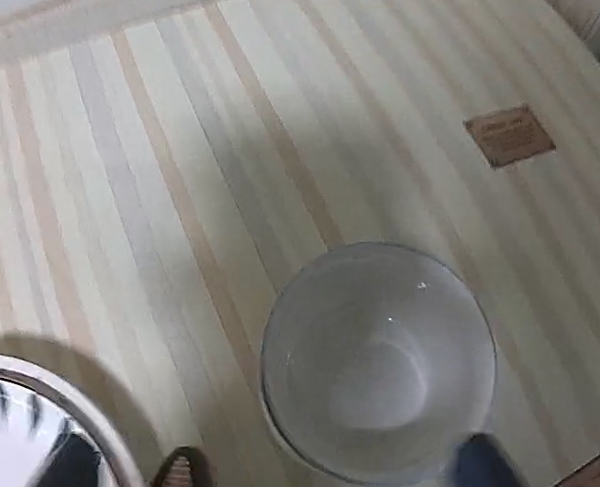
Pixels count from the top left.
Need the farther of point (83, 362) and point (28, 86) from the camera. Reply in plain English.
Point (28, 86), I'd say.
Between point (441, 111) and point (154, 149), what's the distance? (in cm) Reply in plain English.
Best guess: 23.0 centimetres.
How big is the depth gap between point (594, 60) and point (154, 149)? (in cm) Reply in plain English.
It's 9.8 centimetres farther away.
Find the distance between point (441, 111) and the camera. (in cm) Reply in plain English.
44.6 centimetres.
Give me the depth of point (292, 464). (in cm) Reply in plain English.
32.4 centimetres or so.
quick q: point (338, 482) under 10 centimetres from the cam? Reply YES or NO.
NO.
